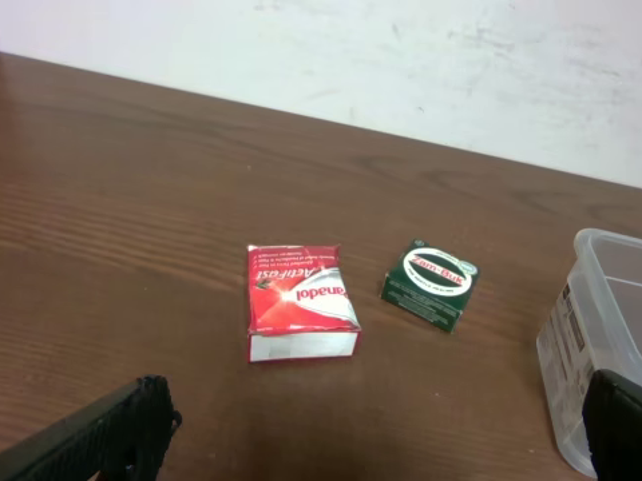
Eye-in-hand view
what depth is the red packet at
A rough figure will do. 27 cm
Can the hand, opened 4 cm, get around the red packet? (Y/N) N
